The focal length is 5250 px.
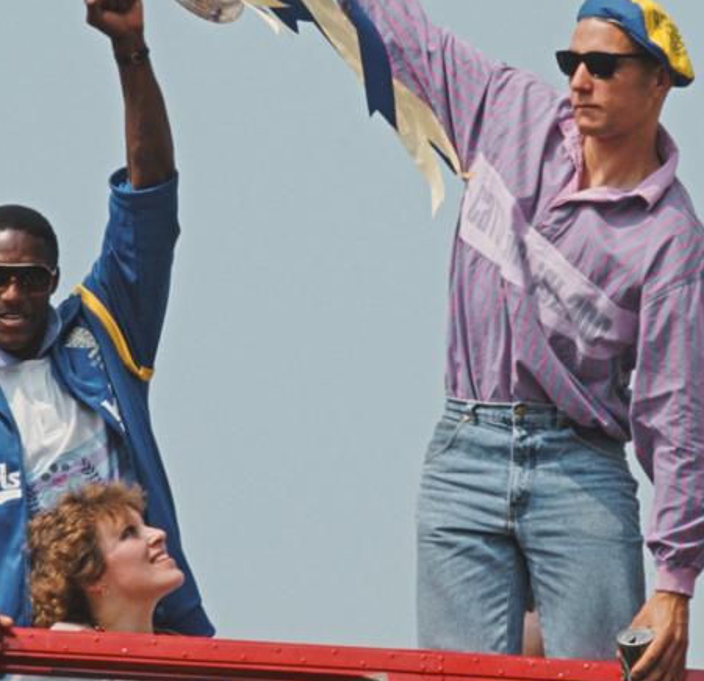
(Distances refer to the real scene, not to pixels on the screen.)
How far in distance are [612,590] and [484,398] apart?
67 cm

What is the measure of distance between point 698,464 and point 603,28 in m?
1.33

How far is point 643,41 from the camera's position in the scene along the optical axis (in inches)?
533

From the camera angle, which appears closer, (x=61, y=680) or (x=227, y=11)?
(x=61, y=680)

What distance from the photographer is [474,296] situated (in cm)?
1378

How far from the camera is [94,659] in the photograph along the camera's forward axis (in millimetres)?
12617

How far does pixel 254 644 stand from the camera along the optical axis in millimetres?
12572

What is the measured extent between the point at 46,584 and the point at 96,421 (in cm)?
124

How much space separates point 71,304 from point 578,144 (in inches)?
86.6

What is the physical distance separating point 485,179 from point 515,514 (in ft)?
3.18

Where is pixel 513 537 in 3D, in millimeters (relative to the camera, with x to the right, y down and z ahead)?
(418, 509, 13552)

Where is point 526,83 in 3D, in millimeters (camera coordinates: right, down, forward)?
(468, -688, 14079)

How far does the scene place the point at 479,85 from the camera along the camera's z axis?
14109mm

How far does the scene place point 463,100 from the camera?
46.3 feet

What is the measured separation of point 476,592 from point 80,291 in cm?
244

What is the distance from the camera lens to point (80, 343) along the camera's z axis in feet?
50.2

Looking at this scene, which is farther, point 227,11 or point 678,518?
point 227,11

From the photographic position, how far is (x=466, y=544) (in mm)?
13559

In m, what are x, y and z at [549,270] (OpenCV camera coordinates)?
(0.51, -0.18, 13.52)

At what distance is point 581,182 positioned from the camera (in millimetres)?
13745
